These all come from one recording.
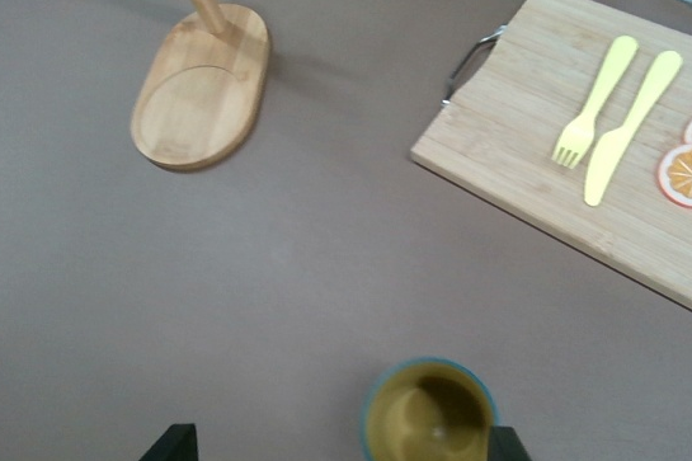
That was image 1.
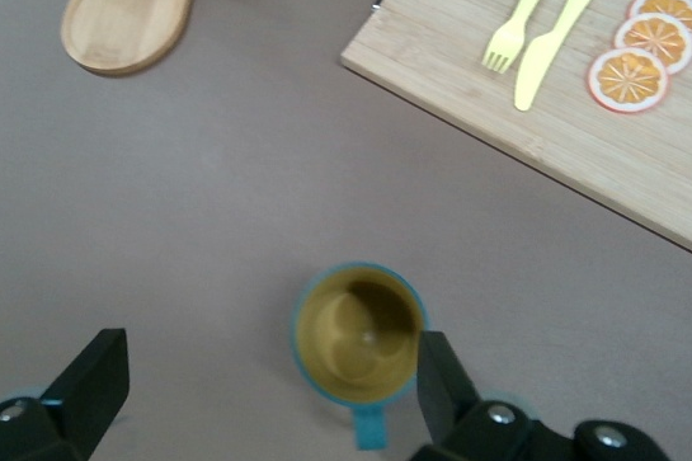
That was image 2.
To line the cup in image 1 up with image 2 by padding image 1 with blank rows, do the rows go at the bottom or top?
bottom

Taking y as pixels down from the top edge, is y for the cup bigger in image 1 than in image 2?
yes

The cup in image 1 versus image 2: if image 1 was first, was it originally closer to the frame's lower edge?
yes

